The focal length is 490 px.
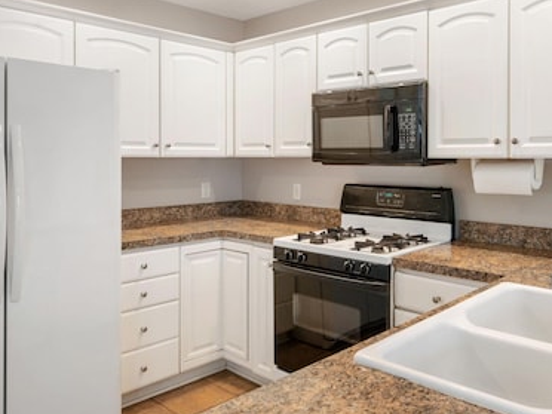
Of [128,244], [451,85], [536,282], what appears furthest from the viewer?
[128,244]

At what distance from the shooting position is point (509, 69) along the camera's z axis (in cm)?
202

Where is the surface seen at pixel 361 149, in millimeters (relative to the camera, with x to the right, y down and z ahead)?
(466, -315, 2619)

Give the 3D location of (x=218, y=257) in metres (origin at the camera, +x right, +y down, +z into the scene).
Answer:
(-0.33, 0.30, 3.12)

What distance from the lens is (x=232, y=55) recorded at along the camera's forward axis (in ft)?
11.3

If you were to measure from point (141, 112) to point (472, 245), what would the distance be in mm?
2051

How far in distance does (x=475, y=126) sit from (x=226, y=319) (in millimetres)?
1871

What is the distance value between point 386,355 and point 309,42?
88.1 inches

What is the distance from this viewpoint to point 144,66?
306 centimetres

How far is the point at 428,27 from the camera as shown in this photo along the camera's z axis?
2.31m

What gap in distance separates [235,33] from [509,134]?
2470 mm

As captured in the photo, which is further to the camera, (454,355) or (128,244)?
(128,244)

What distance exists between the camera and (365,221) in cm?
295

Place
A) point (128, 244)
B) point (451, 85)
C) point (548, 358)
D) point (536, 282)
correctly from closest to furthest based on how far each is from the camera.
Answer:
point (548, 358) → point (536, 282) → point (451, 85) → point (128, 244)

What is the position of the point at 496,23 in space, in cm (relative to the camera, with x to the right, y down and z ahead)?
(99, -83, 205)

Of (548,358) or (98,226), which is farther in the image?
(98,226)

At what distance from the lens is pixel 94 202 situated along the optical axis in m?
2.29

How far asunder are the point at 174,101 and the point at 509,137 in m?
2.05

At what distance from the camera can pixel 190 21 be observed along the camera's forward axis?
3.59 m

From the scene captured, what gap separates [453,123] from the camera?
226 centimetres

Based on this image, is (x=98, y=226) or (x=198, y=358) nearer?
(x=98, y=226)

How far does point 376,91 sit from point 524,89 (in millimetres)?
781

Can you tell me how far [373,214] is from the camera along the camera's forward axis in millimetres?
2902
